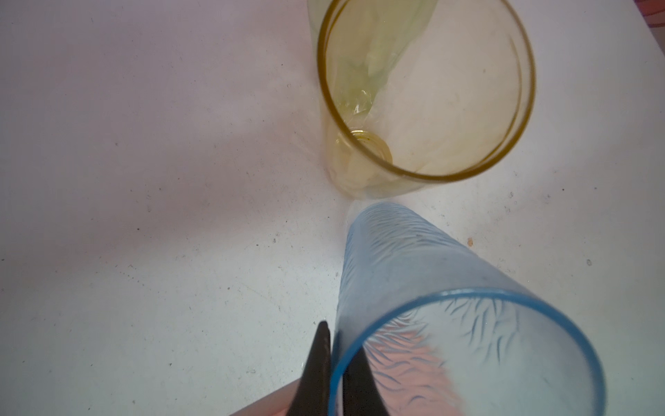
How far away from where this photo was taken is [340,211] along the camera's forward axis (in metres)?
0.22

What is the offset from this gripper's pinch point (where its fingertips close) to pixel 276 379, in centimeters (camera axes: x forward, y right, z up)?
(10.3, -4.8, -8.7)

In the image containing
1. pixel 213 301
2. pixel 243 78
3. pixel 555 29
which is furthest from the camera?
pixel 555 29

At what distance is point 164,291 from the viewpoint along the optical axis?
0.20 metres

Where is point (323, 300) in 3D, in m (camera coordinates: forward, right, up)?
(0.207, -0.010, -0.079)

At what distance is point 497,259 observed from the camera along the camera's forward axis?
0.735 ft

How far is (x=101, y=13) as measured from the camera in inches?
8.56

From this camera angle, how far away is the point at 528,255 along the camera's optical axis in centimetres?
22.7

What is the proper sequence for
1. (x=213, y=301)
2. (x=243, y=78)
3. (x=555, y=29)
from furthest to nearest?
(x=555, y=29)
(x=243, y=78)
(x=213, y=301)

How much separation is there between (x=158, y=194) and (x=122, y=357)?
126 millimetres

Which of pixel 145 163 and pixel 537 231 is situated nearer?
pixel 145 163

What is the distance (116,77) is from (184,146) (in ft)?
0.28

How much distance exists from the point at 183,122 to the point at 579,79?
0.41 meters

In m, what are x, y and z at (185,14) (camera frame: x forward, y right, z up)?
(0.224, -0.144, 0.171)

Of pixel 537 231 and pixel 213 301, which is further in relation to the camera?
pixel 537 231

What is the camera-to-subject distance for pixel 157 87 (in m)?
0.21

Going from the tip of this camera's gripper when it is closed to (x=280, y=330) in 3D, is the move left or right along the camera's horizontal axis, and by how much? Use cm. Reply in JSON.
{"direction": "left", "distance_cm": 4.6}

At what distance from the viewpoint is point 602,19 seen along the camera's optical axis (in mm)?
265

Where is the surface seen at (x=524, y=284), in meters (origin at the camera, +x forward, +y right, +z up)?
(0.224, 0.183, -0.072)

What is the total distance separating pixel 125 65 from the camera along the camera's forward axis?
0.21m

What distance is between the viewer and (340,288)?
0.21m

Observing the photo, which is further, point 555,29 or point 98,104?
point 555,29

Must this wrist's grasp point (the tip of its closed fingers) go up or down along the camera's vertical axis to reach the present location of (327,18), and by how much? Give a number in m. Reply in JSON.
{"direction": "up", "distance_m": 0.113}

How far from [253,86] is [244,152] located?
0.199ft

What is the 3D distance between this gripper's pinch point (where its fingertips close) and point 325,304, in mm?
117

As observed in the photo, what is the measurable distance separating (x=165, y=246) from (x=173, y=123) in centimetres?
10.3

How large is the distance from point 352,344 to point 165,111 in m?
0.24
